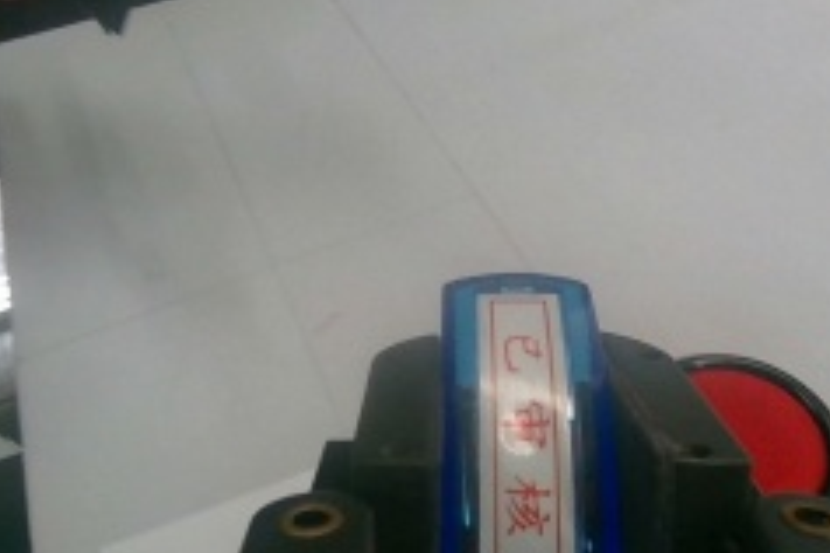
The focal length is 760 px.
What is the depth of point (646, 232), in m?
0.309
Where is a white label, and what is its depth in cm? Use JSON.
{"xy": [527, 488], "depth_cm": 8.6}
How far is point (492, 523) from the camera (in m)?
0.085
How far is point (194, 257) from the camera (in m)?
0.324
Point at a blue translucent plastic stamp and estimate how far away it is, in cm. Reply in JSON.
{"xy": [527, 432], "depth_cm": 8.8}
